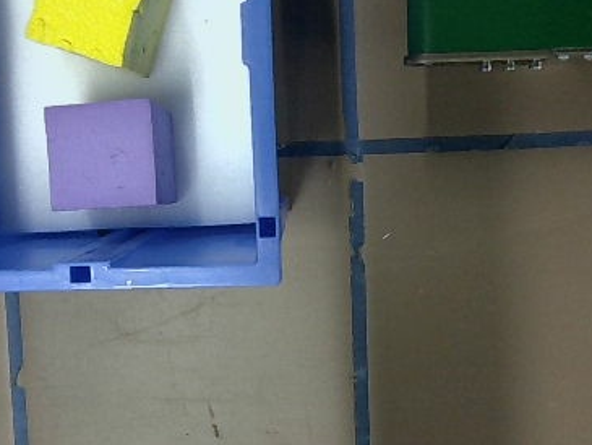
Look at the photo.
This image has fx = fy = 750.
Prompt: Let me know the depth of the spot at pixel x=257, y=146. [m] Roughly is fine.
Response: 0.37 m.

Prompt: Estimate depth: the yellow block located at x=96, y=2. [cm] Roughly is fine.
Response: Maybe 40 cm.

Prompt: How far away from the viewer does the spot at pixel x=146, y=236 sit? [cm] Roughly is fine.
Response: I'd estimate 47 cm.

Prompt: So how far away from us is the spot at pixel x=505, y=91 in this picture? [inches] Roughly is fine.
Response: Close to 20 in.

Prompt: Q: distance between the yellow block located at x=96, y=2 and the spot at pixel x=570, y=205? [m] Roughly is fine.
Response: Roughly 0.33 m in a straight line.

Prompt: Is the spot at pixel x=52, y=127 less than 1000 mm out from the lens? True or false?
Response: true

